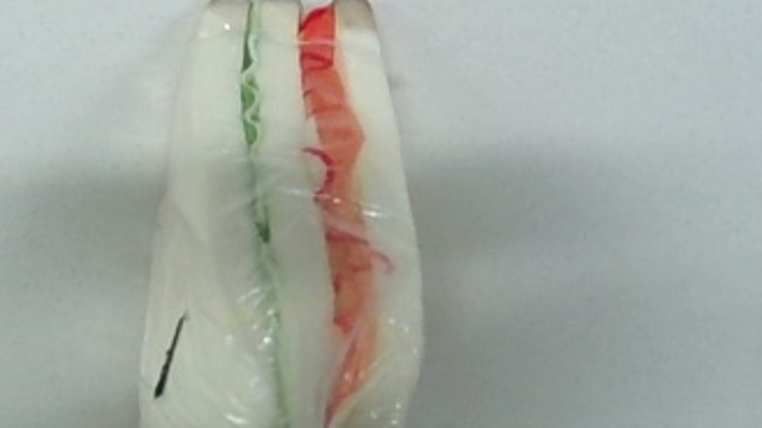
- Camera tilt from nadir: 18 deg
